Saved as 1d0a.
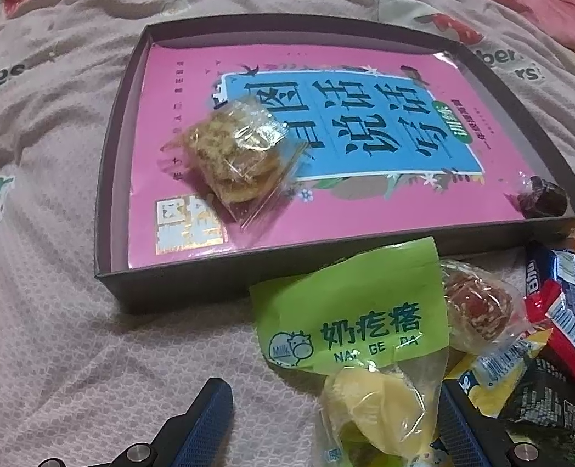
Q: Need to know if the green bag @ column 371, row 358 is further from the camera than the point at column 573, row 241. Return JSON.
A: {"estimate": false}
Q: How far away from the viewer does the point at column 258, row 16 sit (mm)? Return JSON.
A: {"estimate_mm": 243}
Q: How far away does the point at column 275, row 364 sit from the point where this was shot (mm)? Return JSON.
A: {"estimate_mm": 126}
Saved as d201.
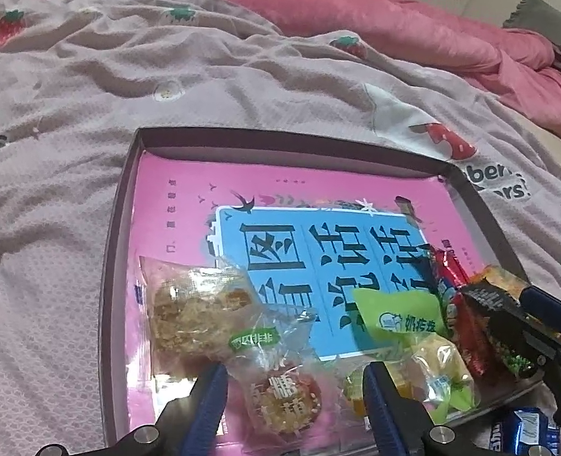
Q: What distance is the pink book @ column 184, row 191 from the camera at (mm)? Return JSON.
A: {"estimate_mm": 232}
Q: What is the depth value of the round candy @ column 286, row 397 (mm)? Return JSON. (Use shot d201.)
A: {"estimate_mm": 117}
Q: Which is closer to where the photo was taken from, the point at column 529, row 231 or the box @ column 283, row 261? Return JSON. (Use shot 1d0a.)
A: {"estimate": "box @ column 283, row 261"}
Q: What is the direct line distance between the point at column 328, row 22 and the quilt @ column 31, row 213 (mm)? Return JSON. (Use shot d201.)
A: {"estimate_mm": 575}
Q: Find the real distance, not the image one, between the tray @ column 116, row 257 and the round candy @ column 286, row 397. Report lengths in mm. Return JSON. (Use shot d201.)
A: {"estimate_mm": 114}
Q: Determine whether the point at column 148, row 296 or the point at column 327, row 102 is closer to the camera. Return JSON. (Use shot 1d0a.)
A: {"estimate": "point at column 148, row 296"}
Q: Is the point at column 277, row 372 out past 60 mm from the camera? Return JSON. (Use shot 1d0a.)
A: {"estimate": true}
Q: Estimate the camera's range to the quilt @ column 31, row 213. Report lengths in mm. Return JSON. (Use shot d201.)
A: {"estimate_mm": 180}
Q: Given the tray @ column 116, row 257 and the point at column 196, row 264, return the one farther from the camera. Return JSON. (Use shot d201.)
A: {"estimate": "point at column 196, row 264"}
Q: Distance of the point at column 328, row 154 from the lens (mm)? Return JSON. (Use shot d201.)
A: {"estimate_mm": 285}
